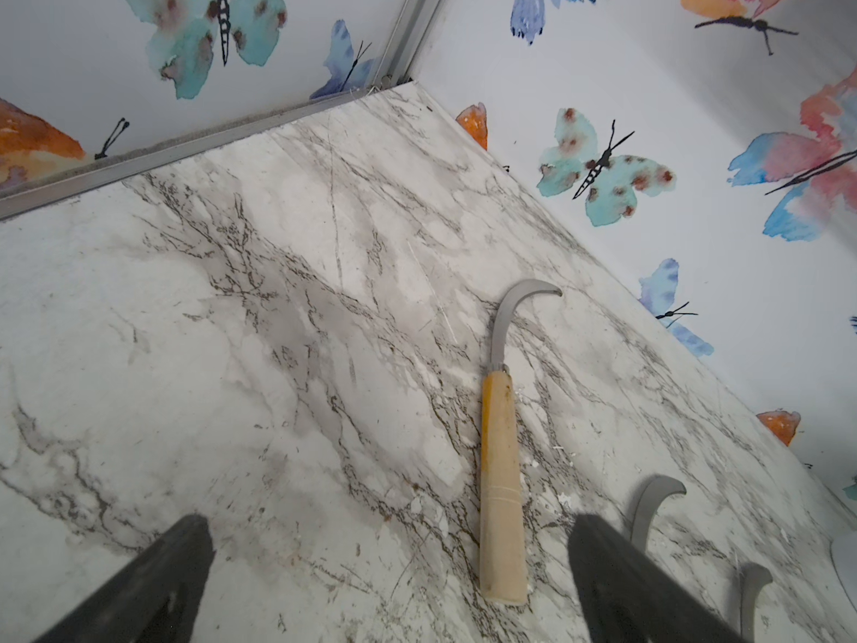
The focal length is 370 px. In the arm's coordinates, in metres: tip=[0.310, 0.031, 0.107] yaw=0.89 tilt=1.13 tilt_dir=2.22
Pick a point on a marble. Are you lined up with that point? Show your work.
Marble: pixel (210, 339)
Where the gripper would land, going straight down: (285, 558)
Gap right in the image ≈ -0.056 m
Gap up in the image ≈ 0.093 m
Image right, in the arm's axes = (cos(yaw), sin(yaw)) = (cos(0.89), sin(0.89)) = (0.629, 0.777)
Image up, in the arm's axes = (-sin(yaw), cos(yaw)) = (-0.777, 0.629)
Move = gap right × image right + gap up × image up = -0.056 × (0.629, 0.777) + 0.093 × (-0.777, 0.629) = (-0.107, 0.015) m
New position = tip + move = (0.310, 0.031) + (-0.107, 0.015) = (0.203, 0.046) m
Length of the move = √((-0.107)² + 0.015²) = 0.108 m
Lined up (within 0.02 m)? 0.108 ≥ 0.02, so no
